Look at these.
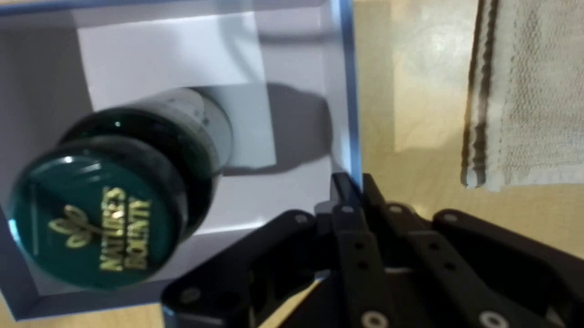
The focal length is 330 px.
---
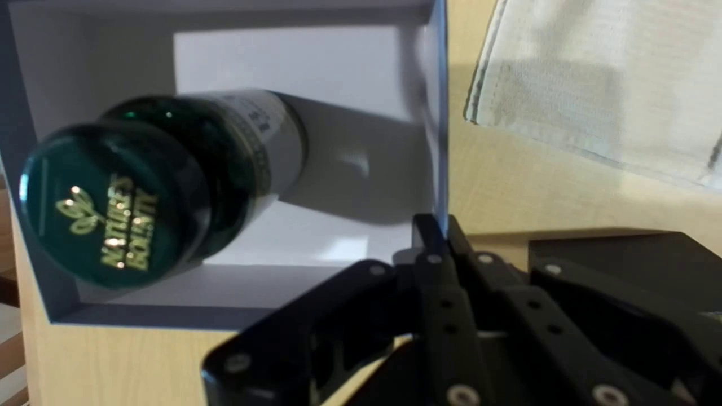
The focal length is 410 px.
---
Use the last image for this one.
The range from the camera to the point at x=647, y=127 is 30.3 centimetres.
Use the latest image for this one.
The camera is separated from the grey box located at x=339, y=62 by 17.3 centimetres.
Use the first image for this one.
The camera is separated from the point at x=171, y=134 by 9.9 centimetres.
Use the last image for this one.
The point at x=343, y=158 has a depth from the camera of 18.5 centimetres.
